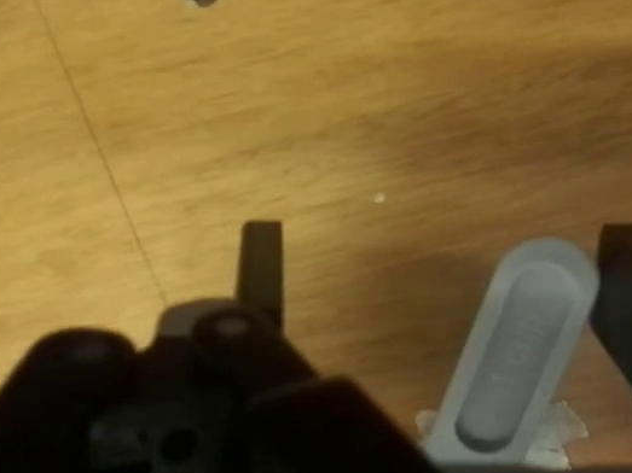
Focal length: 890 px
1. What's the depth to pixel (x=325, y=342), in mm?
241 millimeters, roughly.
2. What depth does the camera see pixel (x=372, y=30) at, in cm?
It's roughly 20 centimeters from the lens.
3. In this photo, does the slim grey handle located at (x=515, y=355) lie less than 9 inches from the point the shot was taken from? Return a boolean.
true
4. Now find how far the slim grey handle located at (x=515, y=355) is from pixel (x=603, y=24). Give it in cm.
Estimated: 8 centimeters.
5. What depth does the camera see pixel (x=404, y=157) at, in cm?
I'd say 22 centimeters.
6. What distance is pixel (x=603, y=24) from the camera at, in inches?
The depth is 8 inches.
